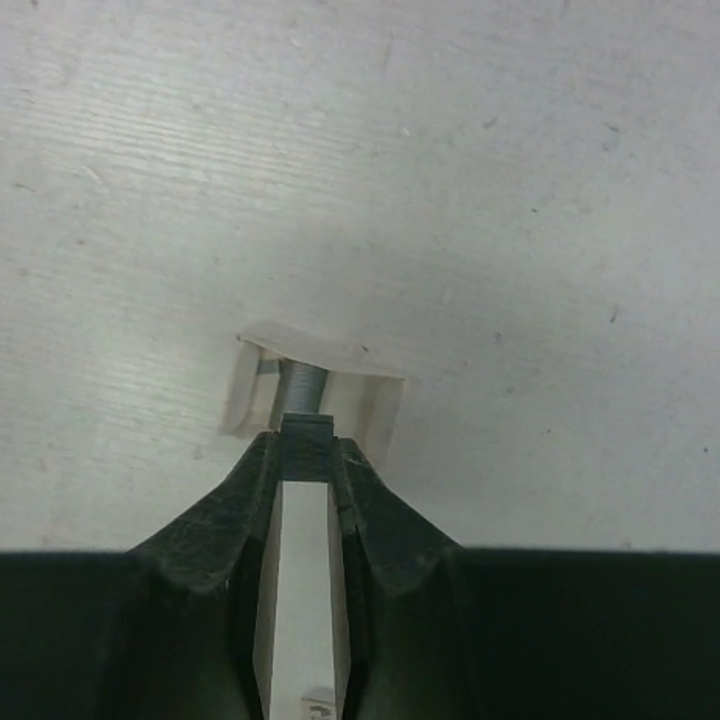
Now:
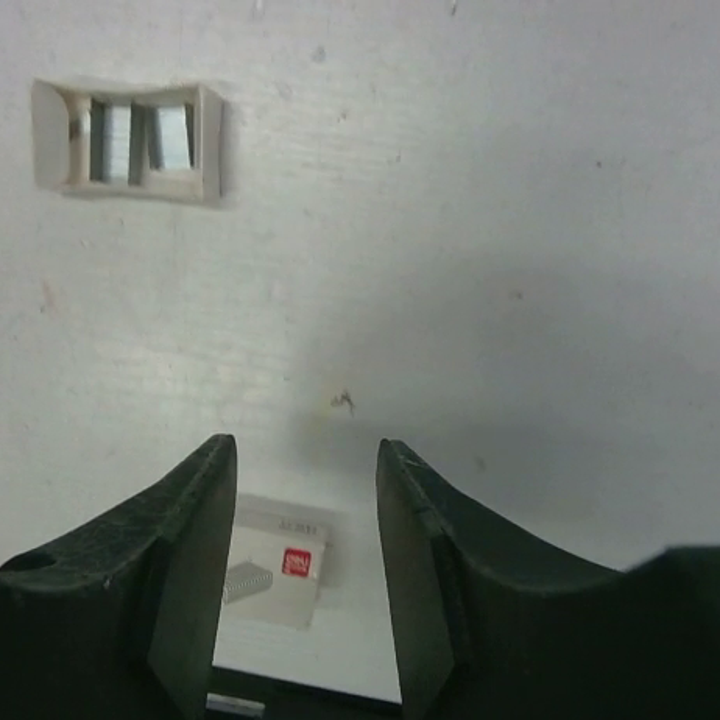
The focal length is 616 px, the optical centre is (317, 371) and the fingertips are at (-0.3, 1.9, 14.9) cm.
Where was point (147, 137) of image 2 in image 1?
[325, 390]
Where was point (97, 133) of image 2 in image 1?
[282, 382]
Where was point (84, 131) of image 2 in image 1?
[268, 377]
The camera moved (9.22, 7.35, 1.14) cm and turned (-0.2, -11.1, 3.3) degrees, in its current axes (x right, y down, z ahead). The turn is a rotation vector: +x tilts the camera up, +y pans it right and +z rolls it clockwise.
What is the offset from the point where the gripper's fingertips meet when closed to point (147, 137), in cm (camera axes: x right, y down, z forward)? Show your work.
Same point in image 1: (325, 390)
Lens distortion: small
Without the rotation = (325, 390) rotated by (0.2, 11.1, -3.3) degrees = (447, 384)
Parallax in x = 447 - 147 = 300 px
Pixels from centre = 447 - 317 = 130 px
Depth = (focal length * move right - pixels from centre * move ahead) / parallax = (616 * 9.22 - 130 * 1.14) / 300 = (5679.52 - 148.2) / 300 = 5531.32 / 300 = 18.4 cm
Right of the camera = (x - centre x) * depth / focal length = (147 - 317) * 18.4 / 616 = -5.1 cm
Down from the camera = (y - centre y) * depth / focal length = (137 - 371) * 18.4 / 616 = -7.0 cm
From the fingertips = (right, down, depth) - fingertips = (-5.1, -7.0, 18.4) - (-0.3, 1.9, 14.9) = (-4.8, -8.9, 3.5) cm
Between the fingers? no
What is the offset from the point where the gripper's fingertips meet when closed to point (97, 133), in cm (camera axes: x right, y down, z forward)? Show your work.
Same point in image 1: (282, 382)
Lens distortion: small
Without the rotation = (282, 382) rotated by (0.2, 11.1, -3.3) degrees = (402, 378)
Parallax in x = 402 - 97 = 305 px
Pixels from centre = 402 - 317 = 85 px
Depth = (focal length * move right - pixels from centre * move ahead) / parallax = (616 * 9.22 - 85 * 1.14) / 305 = (5679.52 - 96.9) / 305 = 5582.62 / 305 = 18.3 cm
Right of the camera = (x - centre x) * depth / focal length = (97 - 317) * 18.3 / 616 = -6.5 cm
Down from the camera = (y - centre y) * depth / focal length = (133 - 371) * 18.3 / 616 = -7.1 cm
From the fingertips = (right, down, depth) - fingertips = (-6.5, -7.1, 18.3) - (-0.3, 1.9, 14.9) = (-6.2, -9.0, 3.4) cm
Between the fingers? no
